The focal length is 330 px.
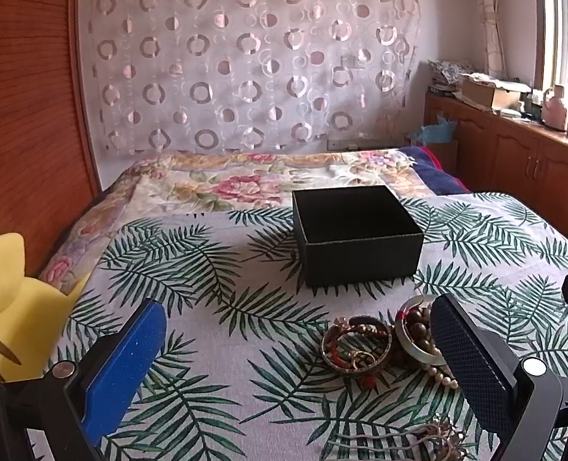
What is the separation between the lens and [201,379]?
249 millimetres

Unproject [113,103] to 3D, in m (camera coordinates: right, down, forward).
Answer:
(-1.182, -0.841, 1.908)

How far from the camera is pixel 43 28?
2.356 ft

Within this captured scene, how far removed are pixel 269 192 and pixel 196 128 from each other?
1144 millimetres

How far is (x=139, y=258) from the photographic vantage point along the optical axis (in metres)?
0.398

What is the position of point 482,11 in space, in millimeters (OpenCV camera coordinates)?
(1328, -1452, 1534)

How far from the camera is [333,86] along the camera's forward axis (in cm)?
204.2

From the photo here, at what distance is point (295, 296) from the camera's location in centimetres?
33.6

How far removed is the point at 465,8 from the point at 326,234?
8.183ft

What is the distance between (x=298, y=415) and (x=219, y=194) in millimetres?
1058

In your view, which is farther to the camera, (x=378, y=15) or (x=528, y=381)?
(x=378, y=15)

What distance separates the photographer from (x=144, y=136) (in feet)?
6.751

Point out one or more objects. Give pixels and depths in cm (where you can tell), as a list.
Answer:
- pearl strand [438, 377]
- metal hair comb [406, 447]: 18.6 cm
- floral blanket [257, 180]: 133.5 cm

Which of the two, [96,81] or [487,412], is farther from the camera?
[96,81]

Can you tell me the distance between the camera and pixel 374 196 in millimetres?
424

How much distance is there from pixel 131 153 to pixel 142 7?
3.361 ft

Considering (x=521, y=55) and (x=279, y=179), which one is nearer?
(x=279, y=179)

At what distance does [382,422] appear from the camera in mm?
207
